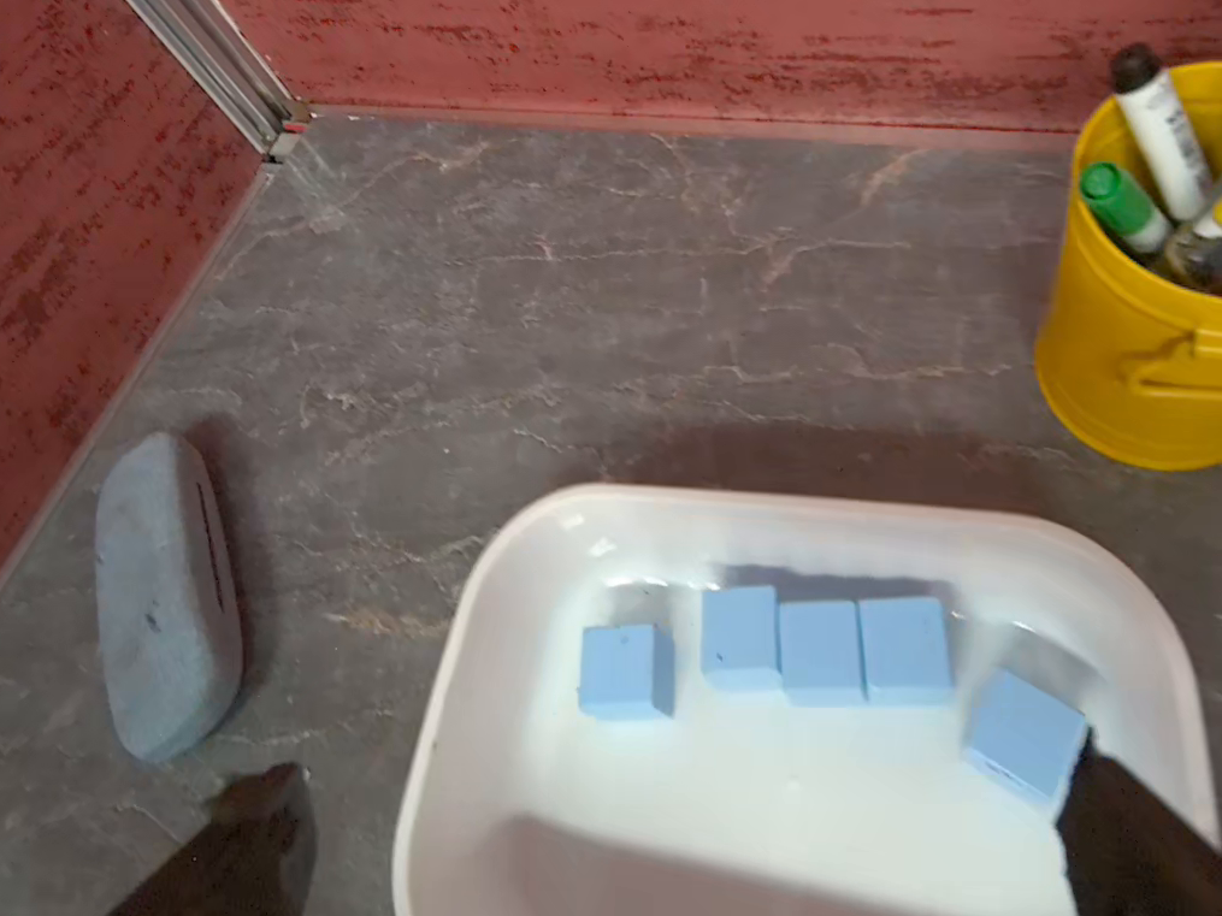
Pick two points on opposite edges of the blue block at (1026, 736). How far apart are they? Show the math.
True size: about 3.1 cm
Endpoints: (1001, 782), (1051, 695)
Size in pixels = sqrt((1051 - 1001)^2 + (782 - 695)^2) = 100 px
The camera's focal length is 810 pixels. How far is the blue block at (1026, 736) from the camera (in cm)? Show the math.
Distance = focal length * true size / size in pixels = 810 * 3.1 / 100 = 25.1 cm
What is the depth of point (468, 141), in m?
0.545
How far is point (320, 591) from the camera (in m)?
0.401
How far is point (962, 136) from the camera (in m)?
0.440
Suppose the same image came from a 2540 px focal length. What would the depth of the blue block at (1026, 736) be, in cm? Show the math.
Distance = focal length * true size / size in pixels = 2540 * 3.1 / 100 = 78.7 cm
